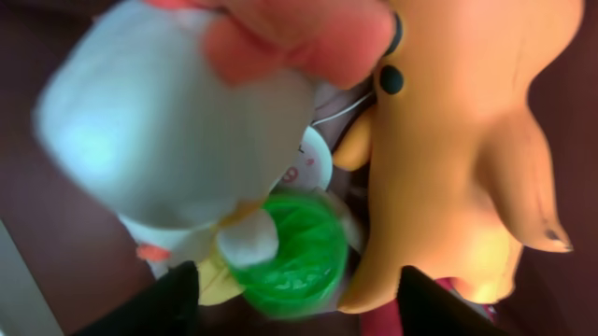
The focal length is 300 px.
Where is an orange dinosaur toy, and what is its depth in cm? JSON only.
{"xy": [449, 139], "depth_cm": 9.6}
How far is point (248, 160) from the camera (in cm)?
8.4
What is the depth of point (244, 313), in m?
0.18
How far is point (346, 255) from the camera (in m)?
0.15
